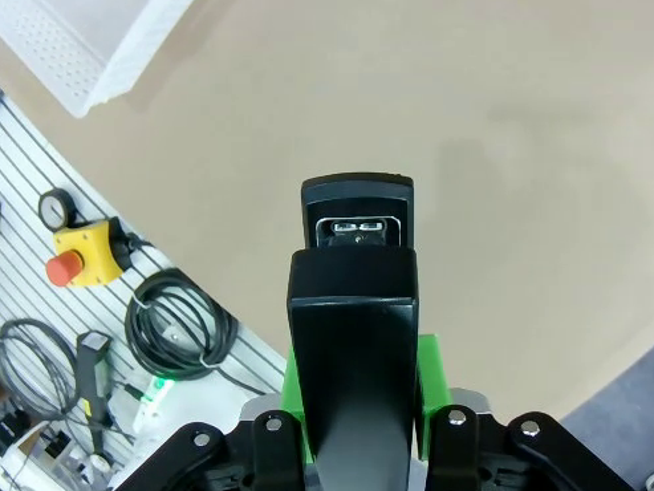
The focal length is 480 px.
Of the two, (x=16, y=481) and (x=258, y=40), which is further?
(x=16, y=481)

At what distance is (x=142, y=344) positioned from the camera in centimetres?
60.7

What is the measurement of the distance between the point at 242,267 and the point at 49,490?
0.677m

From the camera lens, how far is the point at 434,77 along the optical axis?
33.5cm

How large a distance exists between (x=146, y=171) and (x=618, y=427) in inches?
68.46

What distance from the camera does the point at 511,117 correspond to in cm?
33.4

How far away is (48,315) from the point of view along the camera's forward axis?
66.9 centimetres

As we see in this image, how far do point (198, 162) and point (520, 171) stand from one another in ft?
0.859

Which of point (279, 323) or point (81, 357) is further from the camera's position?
point (81, 357)

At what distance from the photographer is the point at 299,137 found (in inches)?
14.57

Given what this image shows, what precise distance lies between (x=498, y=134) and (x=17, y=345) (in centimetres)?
80.9

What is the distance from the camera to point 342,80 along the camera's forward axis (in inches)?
13.70

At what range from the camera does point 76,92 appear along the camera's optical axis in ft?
1.067

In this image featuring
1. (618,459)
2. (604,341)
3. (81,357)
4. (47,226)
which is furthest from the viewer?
(618,459)

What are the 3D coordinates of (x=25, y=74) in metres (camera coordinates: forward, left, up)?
(0.394, 0.302, 0.165)

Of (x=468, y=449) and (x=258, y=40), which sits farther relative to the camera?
(x=258, y=40)

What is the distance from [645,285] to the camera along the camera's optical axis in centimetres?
36.0

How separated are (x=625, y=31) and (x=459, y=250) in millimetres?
222

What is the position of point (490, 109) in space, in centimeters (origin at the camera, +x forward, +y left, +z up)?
(33.6, -12.1, 10.1)

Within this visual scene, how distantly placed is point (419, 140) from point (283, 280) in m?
0.167

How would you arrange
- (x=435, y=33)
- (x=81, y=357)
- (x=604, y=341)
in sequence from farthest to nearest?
(x=81, y=357) > (x=604, y=341) > (x=435, y=33)

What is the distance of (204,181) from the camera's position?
39.8cm

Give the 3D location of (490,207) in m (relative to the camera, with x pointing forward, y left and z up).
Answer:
(0.363, -0.128, 0.029)
